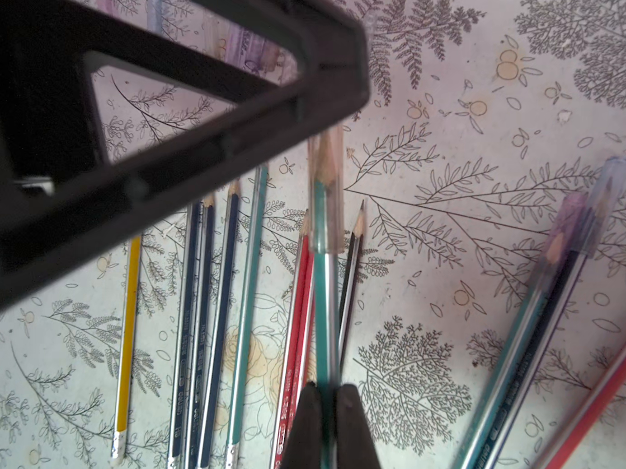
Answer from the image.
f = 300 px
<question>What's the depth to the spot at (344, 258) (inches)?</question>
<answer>6.9 inches</answer>
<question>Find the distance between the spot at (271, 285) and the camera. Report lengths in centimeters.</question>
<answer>18.7 centimeters</answer>
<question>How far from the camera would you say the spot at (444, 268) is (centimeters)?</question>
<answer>16.1 centimeters</answer>
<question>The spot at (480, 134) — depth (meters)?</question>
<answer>0.163 meters</answer>
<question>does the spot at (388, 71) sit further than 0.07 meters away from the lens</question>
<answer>Yes</answer>
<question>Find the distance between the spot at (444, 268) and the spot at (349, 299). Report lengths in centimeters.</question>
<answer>5.3 centimeters</answer>
